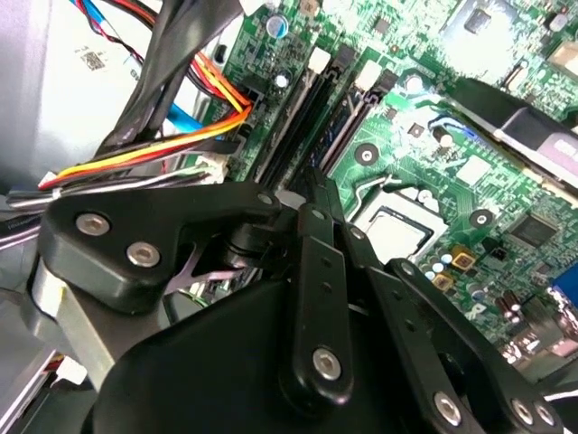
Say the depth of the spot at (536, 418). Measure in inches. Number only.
3.2
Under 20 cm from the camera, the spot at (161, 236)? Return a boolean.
True
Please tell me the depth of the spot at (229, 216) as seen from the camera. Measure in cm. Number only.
10.4
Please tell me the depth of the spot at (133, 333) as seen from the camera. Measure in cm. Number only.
7.0
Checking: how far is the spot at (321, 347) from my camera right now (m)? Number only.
0.068
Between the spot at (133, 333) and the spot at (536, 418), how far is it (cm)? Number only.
9.1
